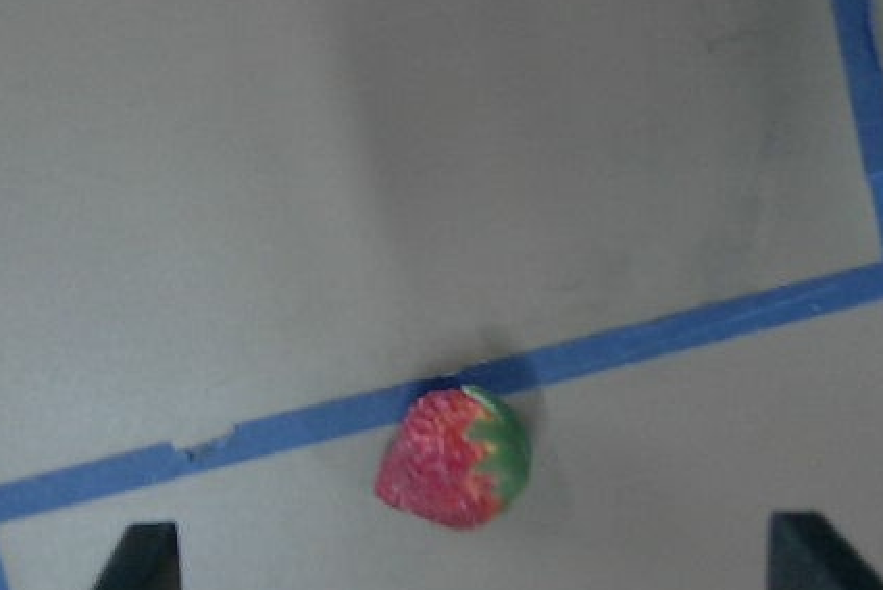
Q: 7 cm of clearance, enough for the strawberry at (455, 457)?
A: yes
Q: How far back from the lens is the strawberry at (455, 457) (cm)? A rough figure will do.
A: 22
